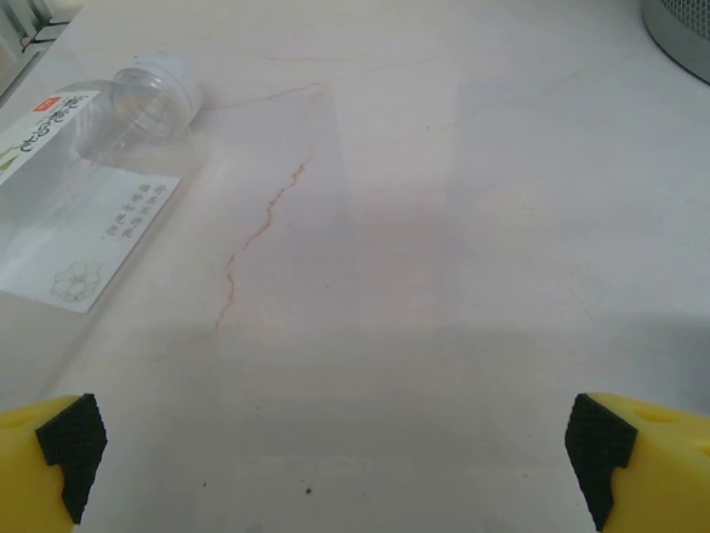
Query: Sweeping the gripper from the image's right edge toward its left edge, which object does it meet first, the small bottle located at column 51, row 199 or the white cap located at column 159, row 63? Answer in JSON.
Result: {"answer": "the white cap"}
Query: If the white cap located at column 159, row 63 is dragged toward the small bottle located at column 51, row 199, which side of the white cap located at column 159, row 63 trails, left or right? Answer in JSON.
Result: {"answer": "right"}
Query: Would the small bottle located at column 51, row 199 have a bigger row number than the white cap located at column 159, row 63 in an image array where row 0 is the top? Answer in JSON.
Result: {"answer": "yes"}
